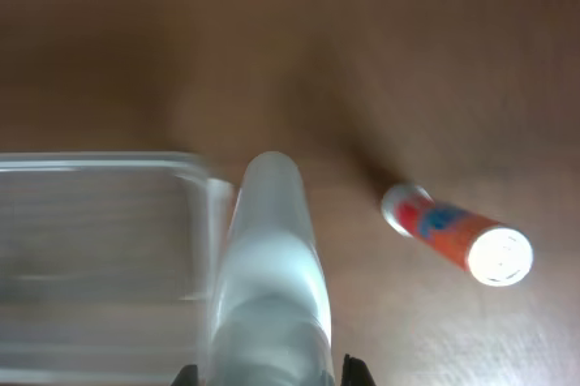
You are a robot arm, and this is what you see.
Going straight from the white cap seen at <501, 254> to the white translucent plastic spray bottle seen at <280, 377> covers 0.158m.
The depth of the white translucent plastic spray bottle seen at <280, 377> is 0.083m.
For the white cap seen at <501, 254>, the width is 0.028m.
The image puts the white cap seen at <501, 254> at a depth of 0.193m.
